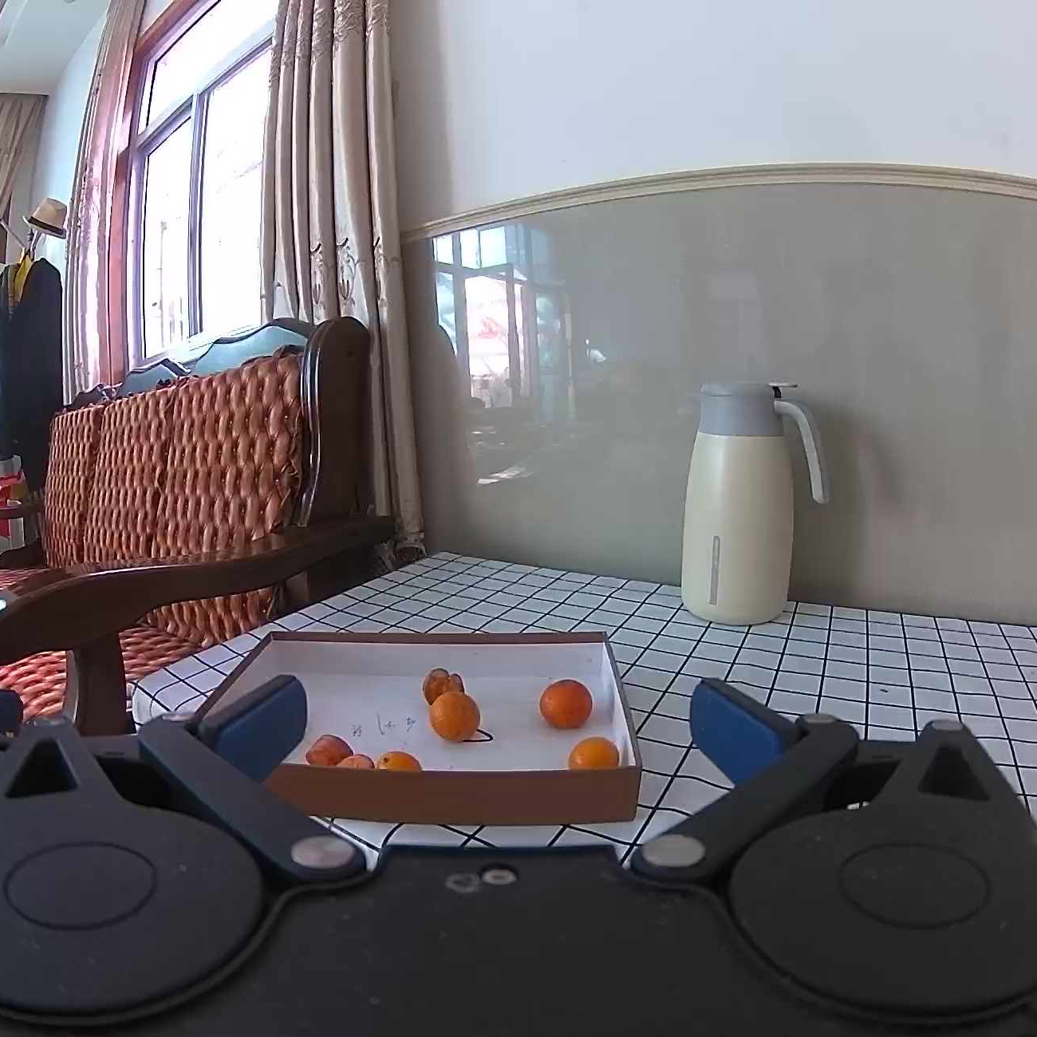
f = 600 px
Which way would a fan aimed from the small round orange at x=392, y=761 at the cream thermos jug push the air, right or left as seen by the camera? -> right
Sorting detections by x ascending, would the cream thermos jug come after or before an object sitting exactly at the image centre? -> after
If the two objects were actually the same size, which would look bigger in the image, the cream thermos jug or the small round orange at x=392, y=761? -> the small round orange
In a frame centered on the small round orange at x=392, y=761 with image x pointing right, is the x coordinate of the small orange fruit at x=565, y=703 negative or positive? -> positive
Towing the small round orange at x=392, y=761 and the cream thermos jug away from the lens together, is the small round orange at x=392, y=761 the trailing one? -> yes
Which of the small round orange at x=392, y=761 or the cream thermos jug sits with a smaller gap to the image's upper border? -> the cream thermos jug
